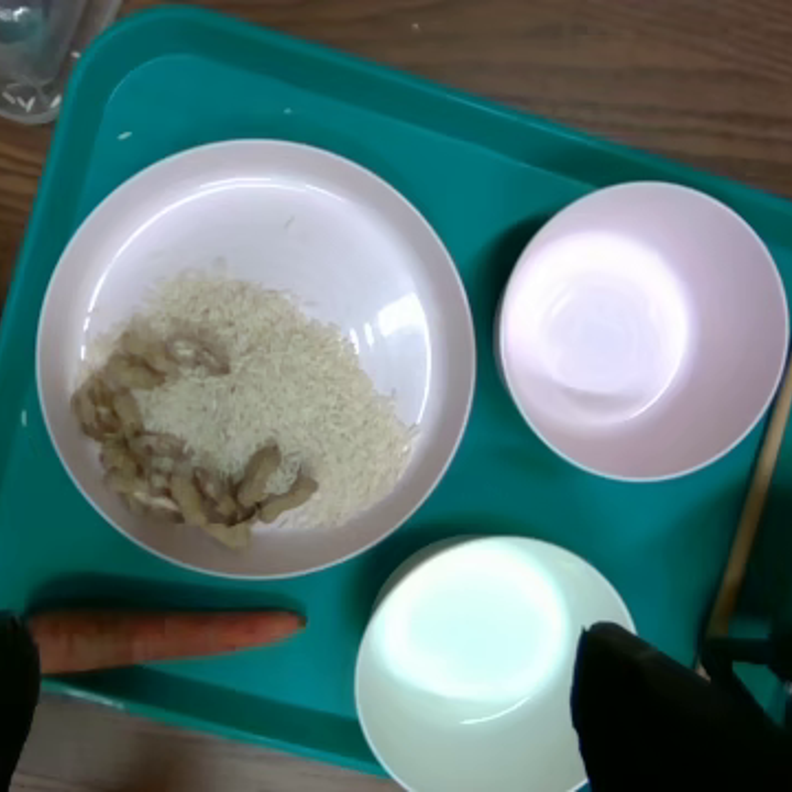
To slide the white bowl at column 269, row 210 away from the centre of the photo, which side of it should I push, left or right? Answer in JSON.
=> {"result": "right"}
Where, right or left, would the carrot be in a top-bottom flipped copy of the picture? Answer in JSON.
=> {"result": "left"}
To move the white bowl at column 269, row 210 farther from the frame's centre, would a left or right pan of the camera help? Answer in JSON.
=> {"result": "right"}
